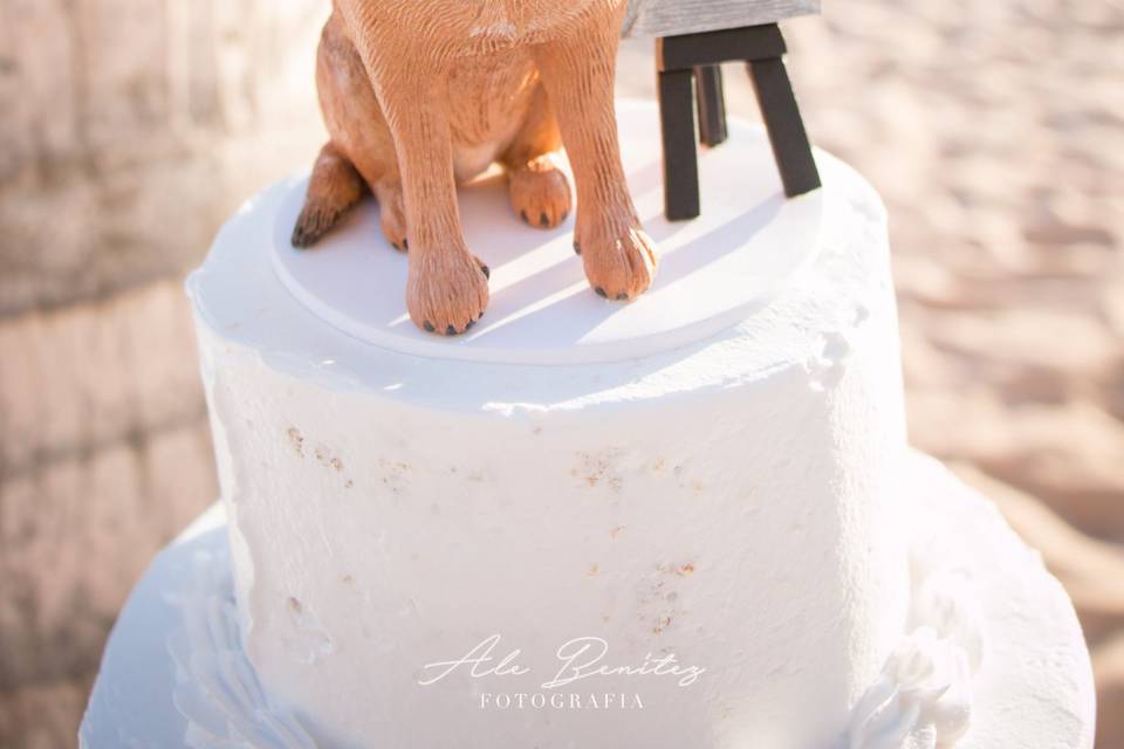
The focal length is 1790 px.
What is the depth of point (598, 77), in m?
0.379
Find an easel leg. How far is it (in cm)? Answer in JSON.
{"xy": [678, 145], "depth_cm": 40.5}
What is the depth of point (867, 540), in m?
0.383
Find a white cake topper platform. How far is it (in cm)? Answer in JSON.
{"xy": [554, 275], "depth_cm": 38.6}
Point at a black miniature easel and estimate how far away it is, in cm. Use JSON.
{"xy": [712, 108], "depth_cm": 43.7}
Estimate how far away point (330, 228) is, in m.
0.408
